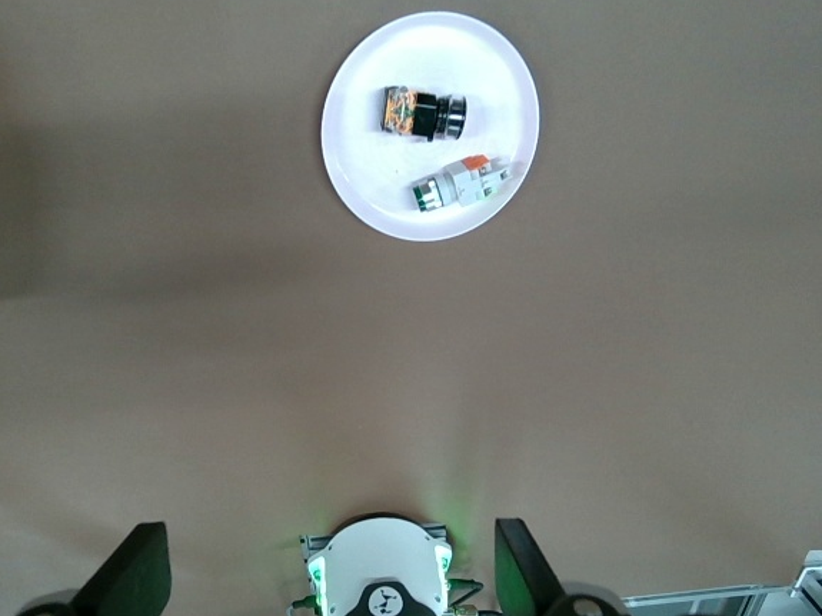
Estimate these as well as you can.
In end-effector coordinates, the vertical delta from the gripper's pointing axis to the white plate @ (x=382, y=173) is 16 centimetres up.
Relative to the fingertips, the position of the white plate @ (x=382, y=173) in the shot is higher.
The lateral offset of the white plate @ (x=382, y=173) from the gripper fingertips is 3 centimetres to the right.
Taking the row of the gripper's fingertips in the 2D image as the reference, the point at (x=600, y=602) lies below it.
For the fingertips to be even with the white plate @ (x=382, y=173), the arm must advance 34 centimetres.
